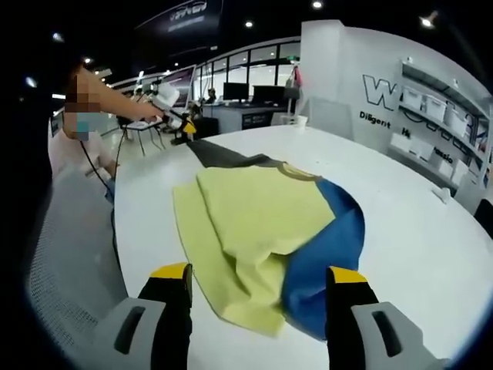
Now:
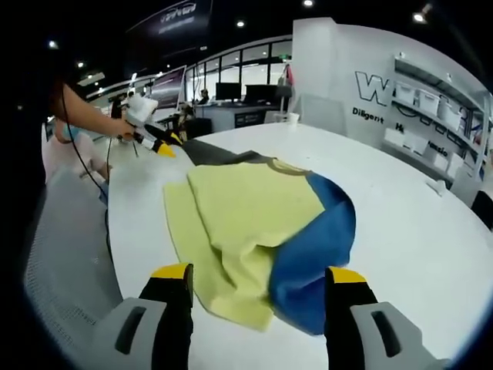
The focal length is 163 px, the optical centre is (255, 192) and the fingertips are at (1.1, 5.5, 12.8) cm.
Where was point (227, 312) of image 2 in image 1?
[239, 319]
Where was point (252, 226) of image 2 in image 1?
[263, 231]
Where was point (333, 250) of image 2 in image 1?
[343, 257]
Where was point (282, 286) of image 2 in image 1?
[295, 294]
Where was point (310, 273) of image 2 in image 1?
[321, 280]
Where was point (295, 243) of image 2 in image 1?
[306, 251]
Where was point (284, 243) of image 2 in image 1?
[296, 251]
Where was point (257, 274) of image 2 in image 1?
[271, 281]
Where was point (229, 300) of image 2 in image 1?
[242, 307]
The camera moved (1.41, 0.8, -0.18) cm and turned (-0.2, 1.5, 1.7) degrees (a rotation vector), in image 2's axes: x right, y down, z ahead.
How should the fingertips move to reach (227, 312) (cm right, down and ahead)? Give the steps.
Match in image 1: (239, 319)
Lens distortion: too large to triangulate
Depth by eye: about 14.2 cm
Right of the camera: about -3.2 cm
Down from the camera: about 13.2 cm
Offset = (right, down, depth) - fingertips = (-3.2, 13.2, 14.2) - (1.1, 5.5, 12.8) = (-4.3, 7.7, 1.4) cm
Would the fingertips close on that exact spot? no
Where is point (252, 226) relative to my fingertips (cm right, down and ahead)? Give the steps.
Match in image 1: (263, 231)
Lens distortion: small
Without the rotation = (263, 231) rotated by (0.2, -1.5, -1.7) degrees = (260, 230)
Shift in x = 260 - 252 = 8 px, too small to triangulate
Depth by eye: about 25.4 cm
Right of the camera = (x - centre x) * depth / focal length = (252 - 255) * 25.4 / 163 = -0.5 cm
Down from the camera = (y - centre y) * depth / focal length = (226 - 192) * 25.4 / 163 = 5.3 cm
Offset = (right, down, depth) - fingertips = (-0.5, 5.3, 25.4) - (1.1, 5.5, 12.8) = (-1.6, -0.2, 12.6) cm
Would the fingertips close on that exact spot? no
